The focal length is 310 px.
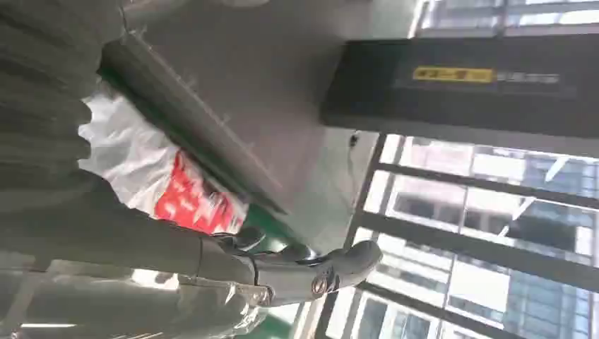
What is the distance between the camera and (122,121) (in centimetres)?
24.1

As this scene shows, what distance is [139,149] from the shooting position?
0.842 ft

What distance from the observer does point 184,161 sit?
0.30 metres

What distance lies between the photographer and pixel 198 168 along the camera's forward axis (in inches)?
12.38

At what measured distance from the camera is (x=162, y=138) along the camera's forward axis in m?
0.28

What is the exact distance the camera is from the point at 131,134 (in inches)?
9.79

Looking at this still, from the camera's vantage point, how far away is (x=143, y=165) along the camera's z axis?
0.26 metres
